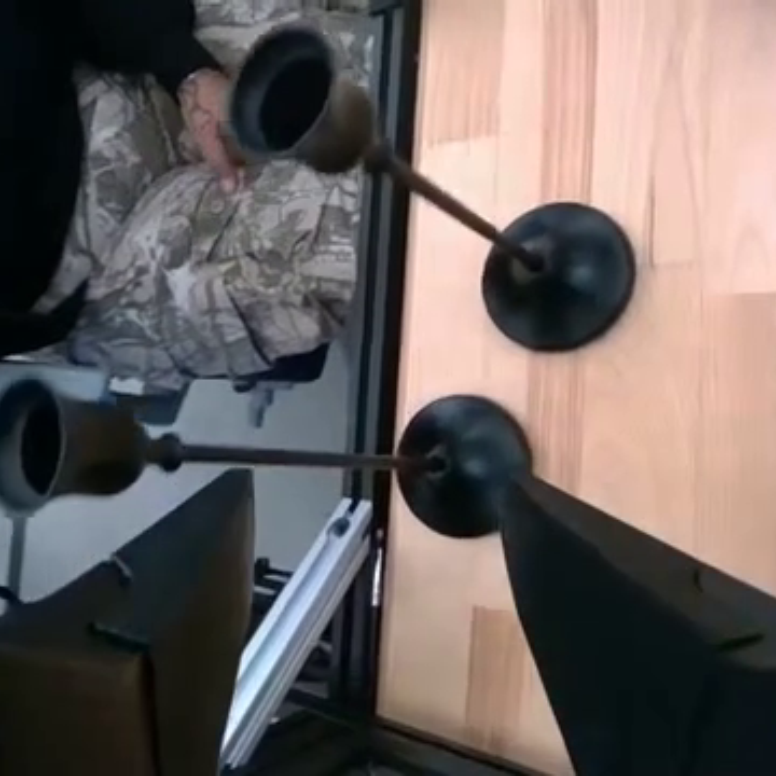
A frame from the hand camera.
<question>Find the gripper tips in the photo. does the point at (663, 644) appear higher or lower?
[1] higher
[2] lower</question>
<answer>2</answer>
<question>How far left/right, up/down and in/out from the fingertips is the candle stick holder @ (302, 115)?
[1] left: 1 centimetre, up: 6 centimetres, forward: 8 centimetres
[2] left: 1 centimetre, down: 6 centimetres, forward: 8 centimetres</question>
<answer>1</answer>
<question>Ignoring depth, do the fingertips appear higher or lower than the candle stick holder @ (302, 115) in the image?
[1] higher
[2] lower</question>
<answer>2</answer>
